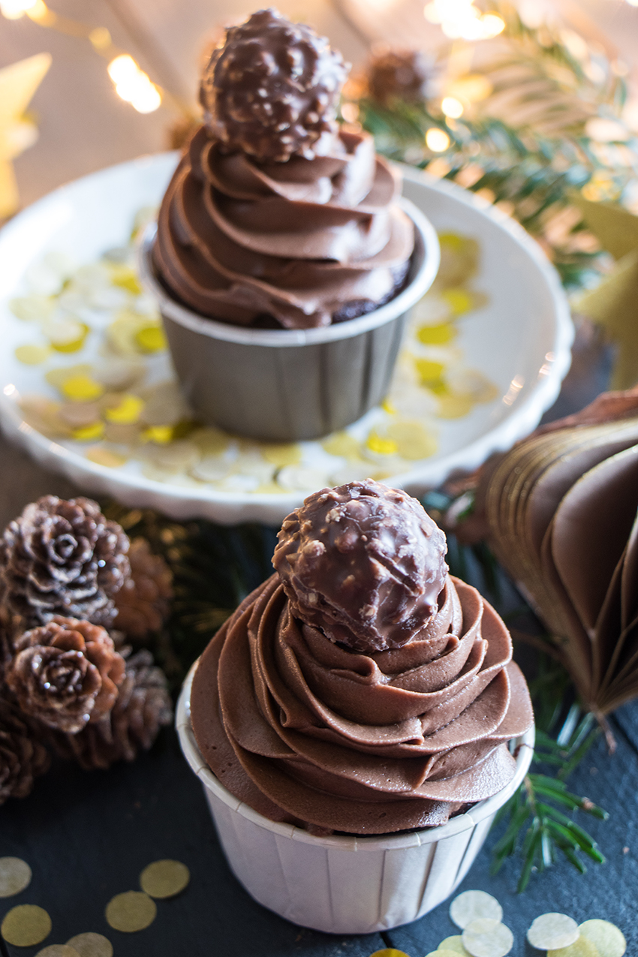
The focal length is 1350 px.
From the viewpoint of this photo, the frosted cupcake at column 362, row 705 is 23.9 cm away.
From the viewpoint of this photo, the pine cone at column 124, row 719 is 28.4 cm away.
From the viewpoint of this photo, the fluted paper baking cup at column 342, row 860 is 24.2 cm away.
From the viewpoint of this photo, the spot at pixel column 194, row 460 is 33.7 cm away.
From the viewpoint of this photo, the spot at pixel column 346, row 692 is 23.9 cm away.
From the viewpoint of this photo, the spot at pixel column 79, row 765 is 29.2 cm away.
